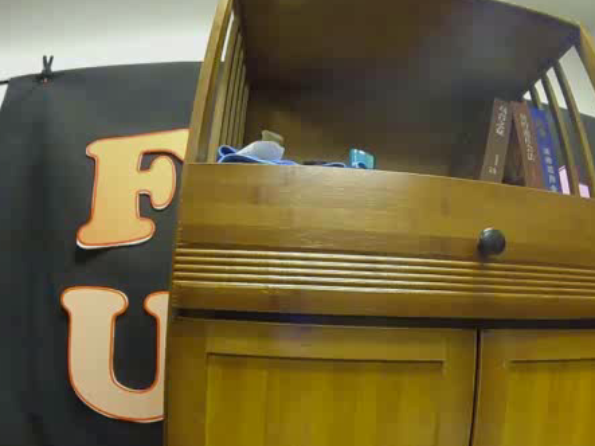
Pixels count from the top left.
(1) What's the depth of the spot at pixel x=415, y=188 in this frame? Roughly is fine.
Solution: I'd estimate 38 cm.
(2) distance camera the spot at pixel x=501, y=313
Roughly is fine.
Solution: Approximately 34 cm.
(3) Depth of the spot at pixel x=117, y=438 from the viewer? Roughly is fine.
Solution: Around 73 cm.
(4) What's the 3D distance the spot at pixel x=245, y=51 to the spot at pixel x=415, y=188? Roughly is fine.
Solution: I'd say 52 cm.
